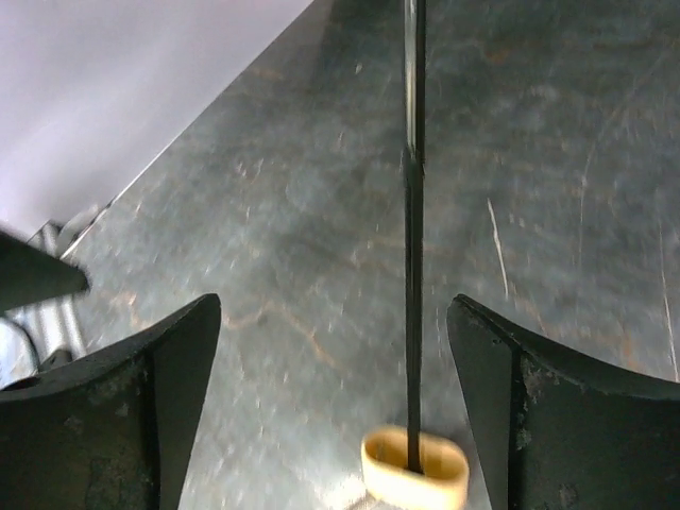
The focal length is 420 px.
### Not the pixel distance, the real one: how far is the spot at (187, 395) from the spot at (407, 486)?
~13.3 centimeters.

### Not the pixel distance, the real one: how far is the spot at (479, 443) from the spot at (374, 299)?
~16.9 centimeters.

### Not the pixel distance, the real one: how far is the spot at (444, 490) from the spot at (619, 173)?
~20.7 centimeters.

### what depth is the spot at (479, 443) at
~11.9 centimeters.

